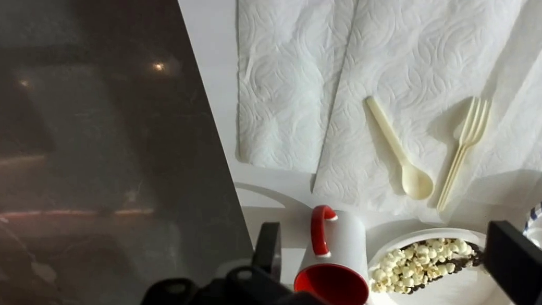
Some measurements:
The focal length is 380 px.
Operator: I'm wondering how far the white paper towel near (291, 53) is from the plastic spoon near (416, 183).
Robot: 21.0cm
